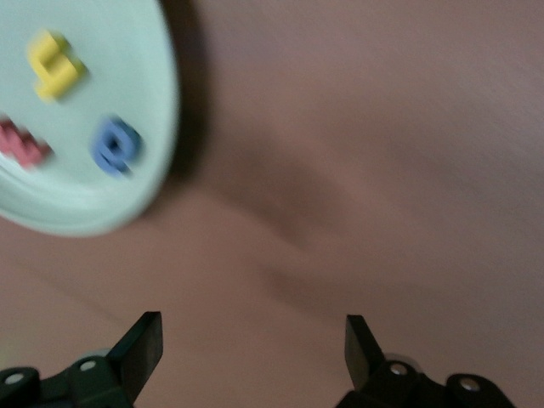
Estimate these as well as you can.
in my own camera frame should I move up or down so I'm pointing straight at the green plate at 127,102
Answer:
Up
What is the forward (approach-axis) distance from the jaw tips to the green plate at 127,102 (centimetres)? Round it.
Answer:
3 centimetres
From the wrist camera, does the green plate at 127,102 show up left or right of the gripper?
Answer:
Left
